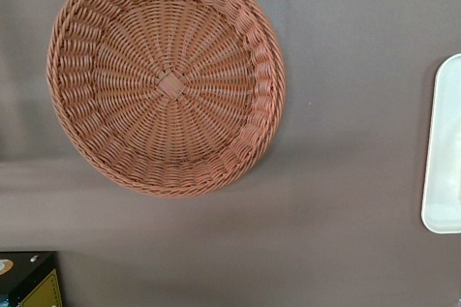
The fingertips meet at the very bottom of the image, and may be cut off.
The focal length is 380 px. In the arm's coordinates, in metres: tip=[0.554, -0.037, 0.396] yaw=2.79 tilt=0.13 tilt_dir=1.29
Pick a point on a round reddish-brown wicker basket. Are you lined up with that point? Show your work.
Round reddish-brown wicker basket: pixel (167, 76)
Going straight down, the gripper lands at: (245, 142)
Offset right in the picture ≈ -0.104 m
Offset up in the picture ≈ 0.088 m
Picture right, in the arm's axes = (cos(yaw), sin(yaw)) = (cos(2.79), sin(2.79)) = (-0.939, 0.344)
Picture up, in the arm's axes = (-sin(yaw), cos(yaw)) = (-0.344, -0.939)
Move = offset right × picture right + offset up × picture up = -0.104 × (-0.939, 0.344) + 0.088 × (-0.344, -0.939) = (0.067, -0.118) m
Goal = tip + move = (0.554, -0.037) + (0.067, -0.118) = (0.621, -0.155) m
Length of the move = √(0.067² + (-0.118)²) = 0.136 m
Lined up (within 0.02 m)? 0.136 ≥ 0.02, so no
